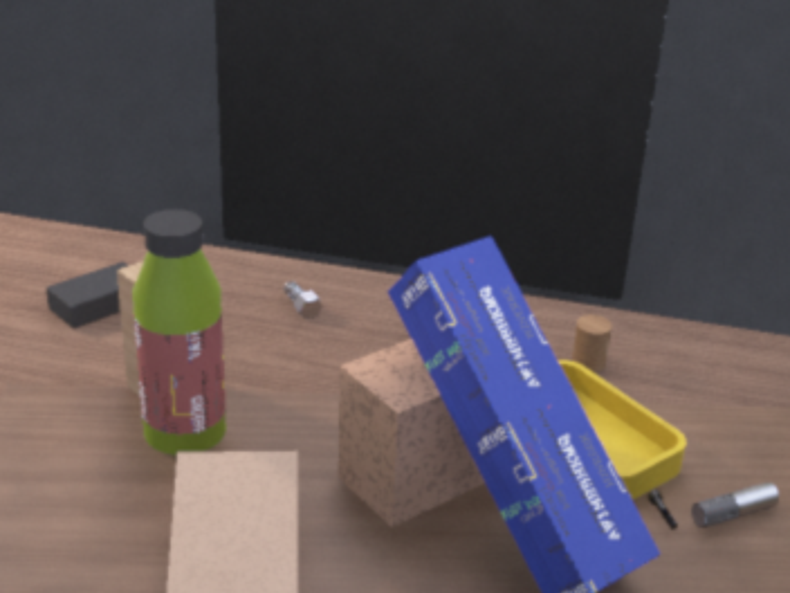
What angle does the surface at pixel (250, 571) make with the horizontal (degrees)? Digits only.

15

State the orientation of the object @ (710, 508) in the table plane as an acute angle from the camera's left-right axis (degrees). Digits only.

23

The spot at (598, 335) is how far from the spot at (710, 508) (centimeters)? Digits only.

15.6

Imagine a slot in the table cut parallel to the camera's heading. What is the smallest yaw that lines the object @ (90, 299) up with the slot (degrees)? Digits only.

48

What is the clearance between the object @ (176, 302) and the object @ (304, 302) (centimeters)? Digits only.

11.3

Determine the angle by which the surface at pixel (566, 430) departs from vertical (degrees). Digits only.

52

